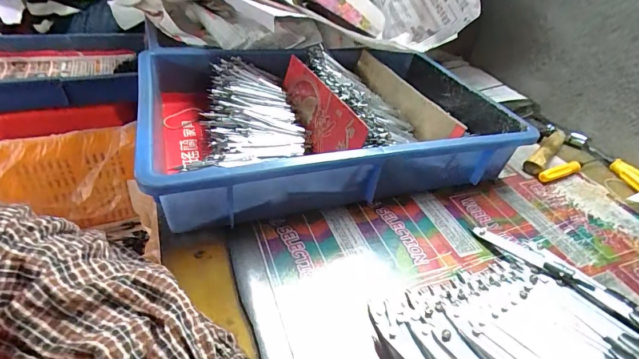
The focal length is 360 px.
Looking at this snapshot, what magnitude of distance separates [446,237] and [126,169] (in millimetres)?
624

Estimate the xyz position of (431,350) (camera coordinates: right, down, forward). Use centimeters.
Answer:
(8.1, 12.4, 26.1)

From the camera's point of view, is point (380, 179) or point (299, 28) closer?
point (380, 179)

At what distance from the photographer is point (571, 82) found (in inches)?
22.27

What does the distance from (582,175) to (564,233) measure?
14.0cm

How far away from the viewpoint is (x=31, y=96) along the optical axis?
77.4 cm

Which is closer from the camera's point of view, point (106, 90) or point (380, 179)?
point (380, 179)

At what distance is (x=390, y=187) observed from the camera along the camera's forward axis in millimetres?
402

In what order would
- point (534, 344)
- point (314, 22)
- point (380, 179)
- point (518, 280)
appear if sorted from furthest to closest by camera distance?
point (314, 22)
point (380, 179)
point (518, 280)
point (534, 344)

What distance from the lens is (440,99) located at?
551mm

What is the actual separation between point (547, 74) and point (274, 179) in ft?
1.723

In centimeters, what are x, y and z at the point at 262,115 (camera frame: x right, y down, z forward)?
(-7.4, -8.4, 46.5)

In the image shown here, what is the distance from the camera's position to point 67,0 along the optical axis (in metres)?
1.090

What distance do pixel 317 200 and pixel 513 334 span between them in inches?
8.12

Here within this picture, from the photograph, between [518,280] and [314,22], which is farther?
[314,22]

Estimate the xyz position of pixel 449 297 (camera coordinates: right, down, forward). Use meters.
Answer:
(0.113, 0.102, 0.311)

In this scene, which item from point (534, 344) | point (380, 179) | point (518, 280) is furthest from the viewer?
point (380, 179)

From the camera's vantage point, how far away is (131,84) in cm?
76.7

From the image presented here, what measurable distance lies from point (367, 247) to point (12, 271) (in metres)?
0.273

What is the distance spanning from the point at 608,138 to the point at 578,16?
184 mm

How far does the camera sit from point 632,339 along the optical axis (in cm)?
27.1

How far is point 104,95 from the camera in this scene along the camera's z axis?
2.580ft

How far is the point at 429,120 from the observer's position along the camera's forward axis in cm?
43.8
